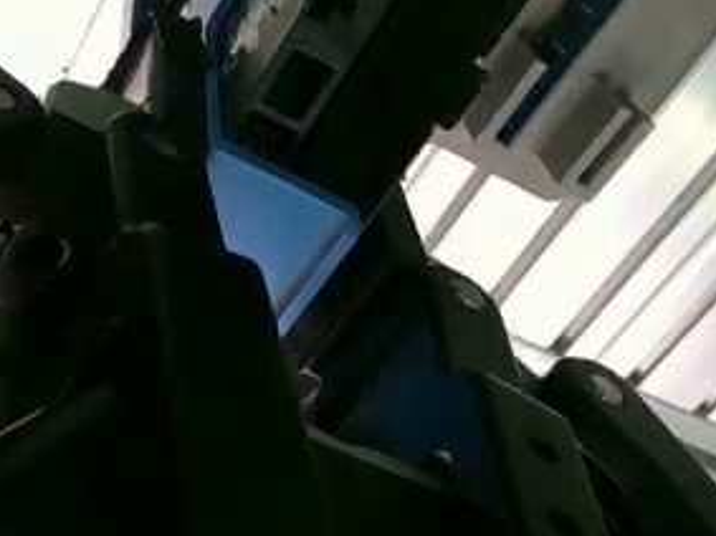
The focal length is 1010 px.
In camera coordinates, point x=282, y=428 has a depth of 3.1 inches.
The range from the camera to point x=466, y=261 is 16.4 inches.
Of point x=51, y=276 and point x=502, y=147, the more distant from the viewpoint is point x=502, y=147.
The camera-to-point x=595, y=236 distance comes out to 16.5 inches.
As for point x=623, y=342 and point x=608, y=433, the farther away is point x=623, y=342.
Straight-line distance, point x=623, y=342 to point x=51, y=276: 14.8 inches.
